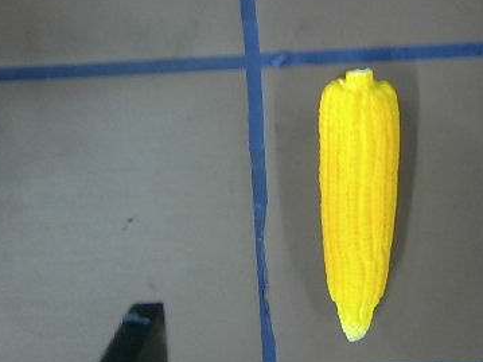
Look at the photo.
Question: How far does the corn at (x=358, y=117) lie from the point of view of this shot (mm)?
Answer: 378 mm

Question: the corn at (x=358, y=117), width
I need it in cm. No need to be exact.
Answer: 5 cm

